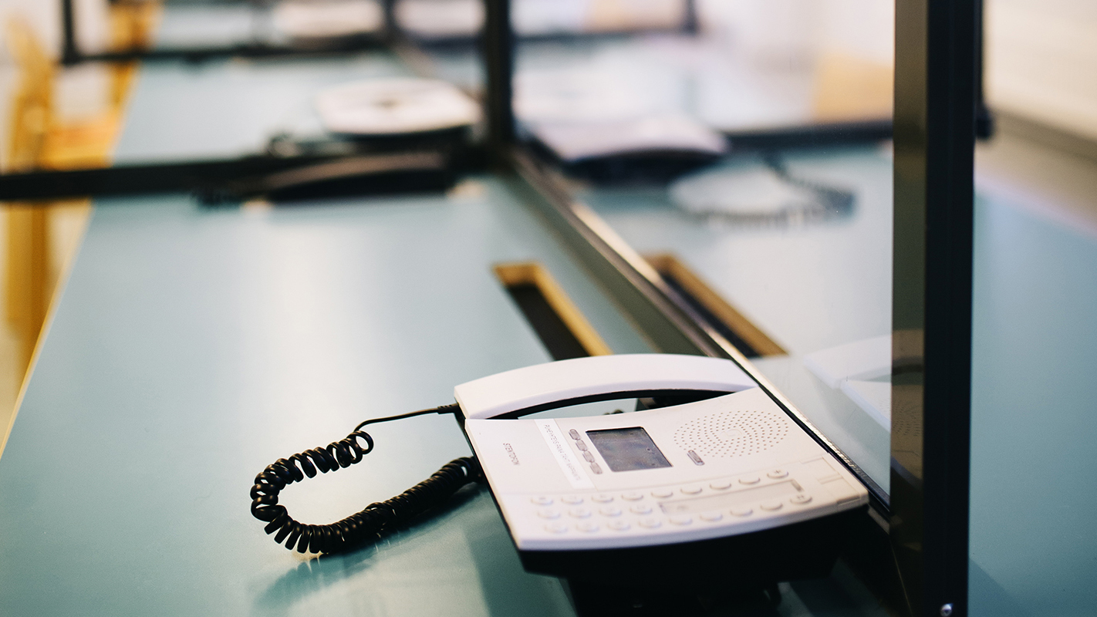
Operator: Give the true size of the telephone keypad along its longest axis. Measure in inches. Roughly is fine. Just the number.
Robot: 7
Operator: Which is bigger in real life, the telephone base at pixel (x=707, y=559) or the lcd display screen?
Robot: telephone base
Operator: Measure the coiled telephone cord at pixel (x=372, y=512) to the telephone keypad at pixel (x=659, y=510), straight line. Measure in inches. Roughly is fine. Just the number.
Robot: 10
Operator: camera to the coiled telephone cord at pixel (x=372, y=512) distance pls
Measure in inches. Roughly is fine. Just the number.
Robot: 44
Operator: I'd like the real length of the speaker grille, please. Measure in inches. Roughly is fine. Just the number.
Robot: 3
